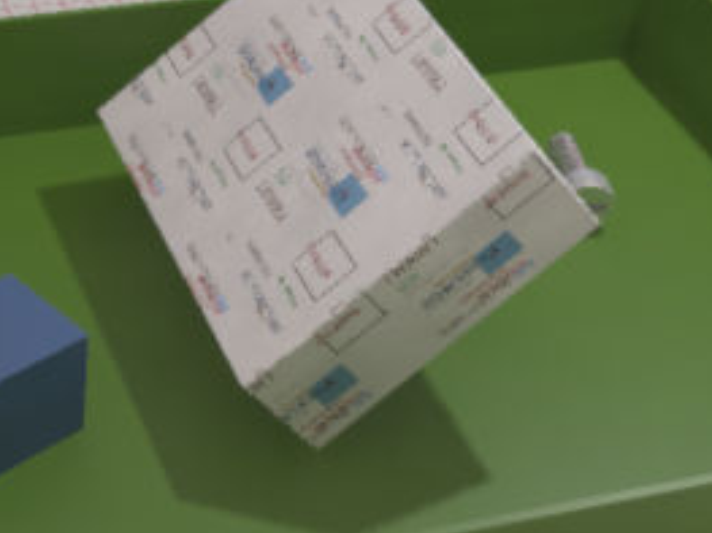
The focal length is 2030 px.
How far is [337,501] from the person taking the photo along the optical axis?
34.74 inches

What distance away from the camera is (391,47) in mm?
927

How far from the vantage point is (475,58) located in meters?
1.165

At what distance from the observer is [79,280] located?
0.981 m

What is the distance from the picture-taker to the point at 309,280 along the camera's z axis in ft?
2.879

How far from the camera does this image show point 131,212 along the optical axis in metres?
1.030

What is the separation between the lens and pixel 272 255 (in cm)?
89.8

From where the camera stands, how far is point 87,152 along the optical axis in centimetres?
106.8

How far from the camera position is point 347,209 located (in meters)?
0.887
